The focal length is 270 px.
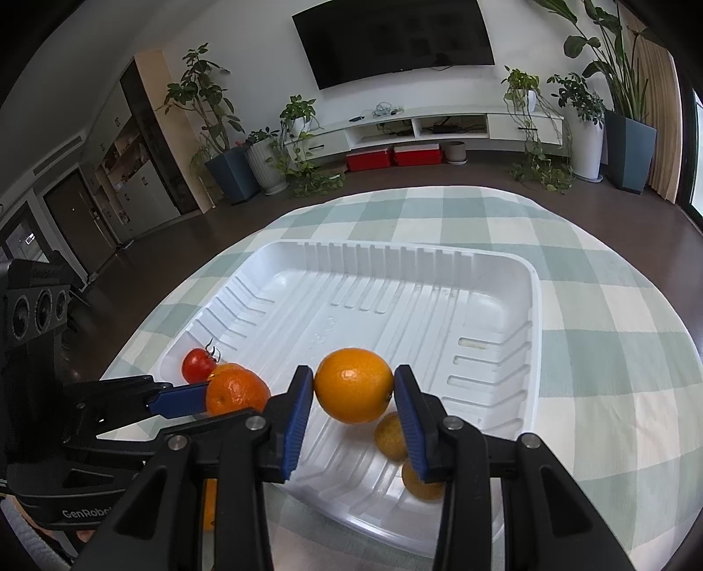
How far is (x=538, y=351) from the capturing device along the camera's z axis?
0.120 m

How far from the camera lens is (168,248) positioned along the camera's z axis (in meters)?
2.228

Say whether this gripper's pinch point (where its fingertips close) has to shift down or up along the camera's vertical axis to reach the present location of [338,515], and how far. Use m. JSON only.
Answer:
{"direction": "down", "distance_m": 0.056}

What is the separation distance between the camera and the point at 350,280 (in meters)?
0.250

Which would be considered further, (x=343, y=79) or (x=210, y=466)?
(x=343, y=79)

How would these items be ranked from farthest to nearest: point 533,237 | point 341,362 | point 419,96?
point 419,96
point 533,237
point 341,362

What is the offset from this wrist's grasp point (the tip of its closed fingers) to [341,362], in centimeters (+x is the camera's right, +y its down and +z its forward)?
(-0.6, -1.1, -1.3)

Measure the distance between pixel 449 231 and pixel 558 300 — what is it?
0.462 feet

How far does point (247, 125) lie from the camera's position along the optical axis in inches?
77.69

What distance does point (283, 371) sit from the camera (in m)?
0.197

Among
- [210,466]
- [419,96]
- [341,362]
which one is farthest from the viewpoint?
[419,96]

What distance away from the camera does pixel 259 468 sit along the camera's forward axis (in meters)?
0.062

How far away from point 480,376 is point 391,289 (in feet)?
0.348

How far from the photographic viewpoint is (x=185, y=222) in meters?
2.690

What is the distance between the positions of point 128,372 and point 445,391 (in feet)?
1.126

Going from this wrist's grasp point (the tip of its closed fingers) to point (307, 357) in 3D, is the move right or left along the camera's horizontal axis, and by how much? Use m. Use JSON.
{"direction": "left", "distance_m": 0.035}

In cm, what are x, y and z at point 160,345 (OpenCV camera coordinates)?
(-22.7, 4.9, 25.5)

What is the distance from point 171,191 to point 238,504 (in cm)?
363.6

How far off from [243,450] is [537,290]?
0.602ft

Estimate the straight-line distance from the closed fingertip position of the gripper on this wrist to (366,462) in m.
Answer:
0.055

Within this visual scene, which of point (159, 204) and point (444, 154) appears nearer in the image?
point (444, 154)

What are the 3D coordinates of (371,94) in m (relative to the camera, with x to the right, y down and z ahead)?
(0.138, -1.599, 1.595)

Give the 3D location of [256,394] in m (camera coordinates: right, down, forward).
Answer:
(-0.054, 0.051, 0.140)

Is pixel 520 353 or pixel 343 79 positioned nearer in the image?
pixel 520 353

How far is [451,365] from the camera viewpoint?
0.539ft

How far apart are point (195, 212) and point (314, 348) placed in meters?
3.323

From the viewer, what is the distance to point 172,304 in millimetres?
311
